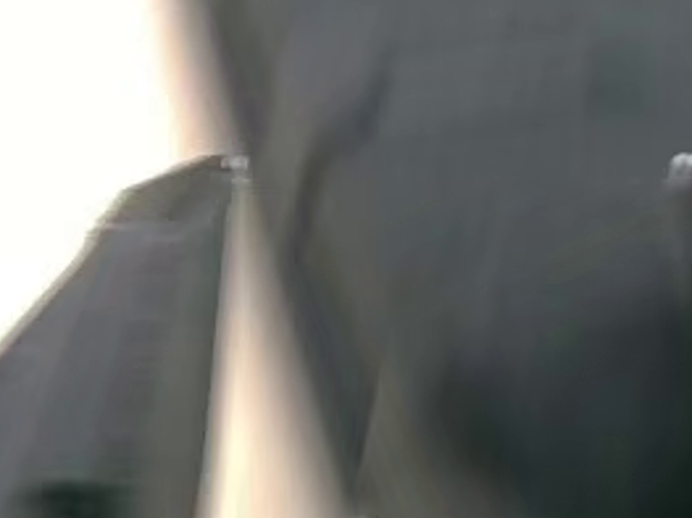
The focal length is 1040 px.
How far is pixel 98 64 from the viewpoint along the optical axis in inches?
8.18

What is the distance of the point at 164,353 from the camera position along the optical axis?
0.067m

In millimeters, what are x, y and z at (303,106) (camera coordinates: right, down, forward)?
(-4, -16, 110)

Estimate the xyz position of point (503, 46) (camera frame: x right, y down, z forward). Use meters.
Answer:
(0.017, -0.023, 0.111)

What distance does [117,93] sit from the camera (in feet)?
0.667

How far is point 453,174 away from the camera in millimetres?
100

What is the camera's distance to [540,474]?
89 millimetres

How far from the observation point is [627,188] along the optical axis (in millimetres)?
100

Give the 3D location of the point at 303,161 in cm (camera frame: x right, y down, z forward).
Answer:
(-0.4, -1.0, 10.7)

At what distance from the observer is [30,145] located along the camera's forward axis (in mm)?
194

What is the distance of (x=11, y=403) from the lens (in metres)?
0.064

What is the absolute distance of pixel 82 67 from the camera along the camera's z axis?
207 millimetres
